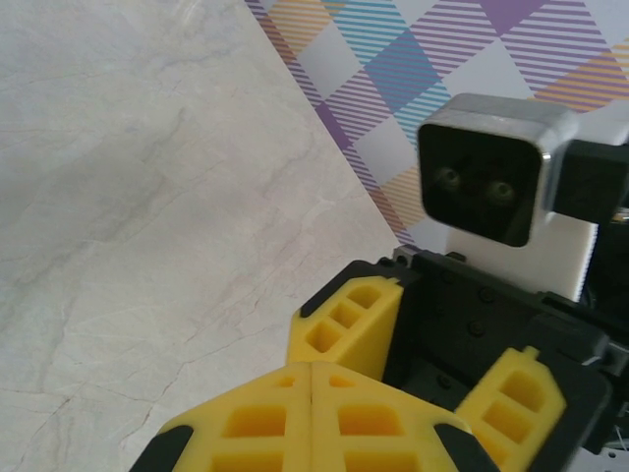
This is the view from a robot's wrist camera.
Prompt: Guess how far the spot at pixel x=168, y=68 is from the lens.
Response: about 42.5cm

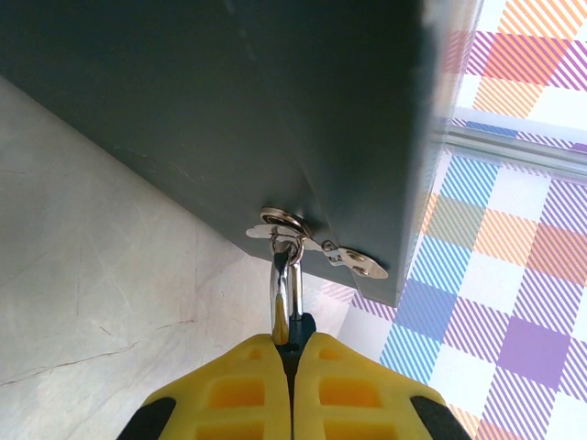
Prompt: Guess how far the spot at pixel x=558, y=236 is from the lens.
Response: about 62.7cm

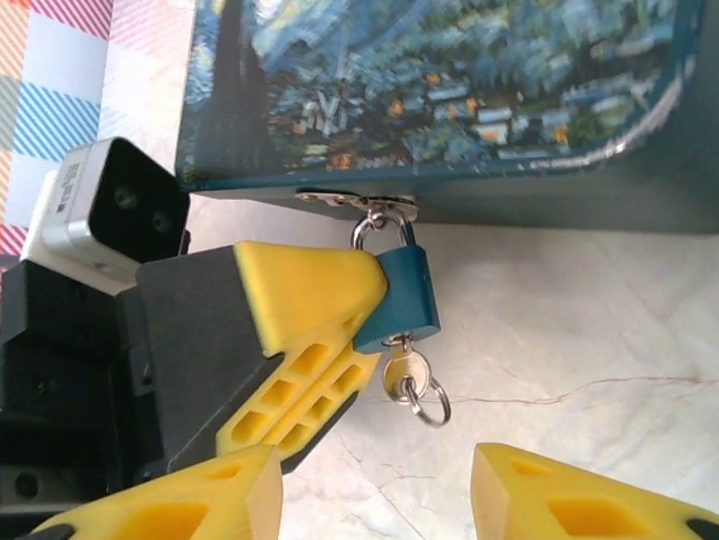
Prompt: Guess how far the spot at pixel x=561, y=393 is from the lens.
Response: about 14.4cm

